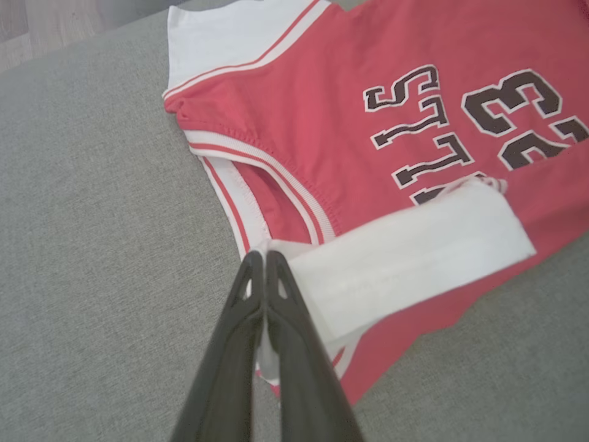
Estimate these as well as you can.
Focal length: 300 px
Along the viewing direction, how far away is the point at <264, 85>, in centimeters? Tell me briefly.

Estimated at 23.0 cm.

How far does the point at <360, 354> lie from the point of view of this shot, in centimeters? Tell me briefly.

16.8 cm or so.

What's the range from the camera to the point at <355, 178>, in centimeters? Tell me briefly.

Its depth is about 20.6 cm.

